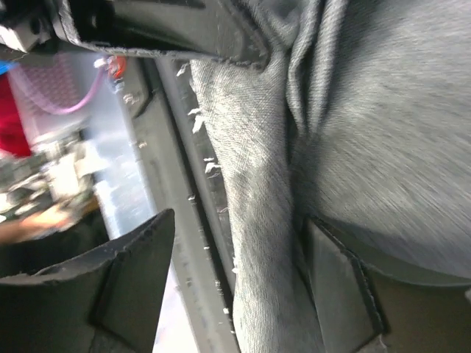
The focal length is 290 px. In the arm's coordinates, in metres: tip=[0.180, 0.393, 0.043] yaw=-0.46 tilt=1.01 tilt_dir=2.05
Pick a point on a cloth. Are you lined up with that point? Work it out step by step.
Cloth: at (349, 134)
Where the gripper would land if it went straight down: (238, 215)
Error right in the picture ≈ 0.038 m
Error up in the picture ≈ 0.045 m
Picture right, in the arm's axes = (cos(yaw), sin(yaw)) = (cos(-0.46), sin(-0.46)) = (0.896, -0.444)
Picture up, in the arm's axes = (-sin(yaw), cos(yaw)) = (0.444, 0.896)
Move = error right × picture right + error up × picture up = 0.038 × (0.896, -0.444) + 0.045 × (0.444, 0.896) = (0.054, 0.023) m
Target = tip + move = (0.180, 0.393) + (0.054, 0.023) = (0.234, 0.416) m
Length of the move = √(0.054² + 0.023²) = 0.059 m
Lined up (within 0.02 m)? 0.059 ≥ 0.02, so no
